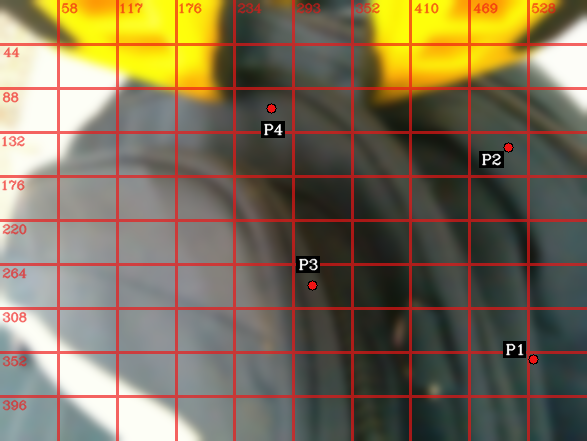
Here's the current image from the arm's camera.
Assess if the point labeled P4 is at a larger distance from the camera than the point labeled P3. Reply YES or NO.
YES
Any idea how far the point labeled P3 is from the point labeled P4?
2.0 inches
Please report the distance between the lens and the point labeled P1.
2.4 inches
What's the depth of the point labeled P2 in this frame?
3.0 inches
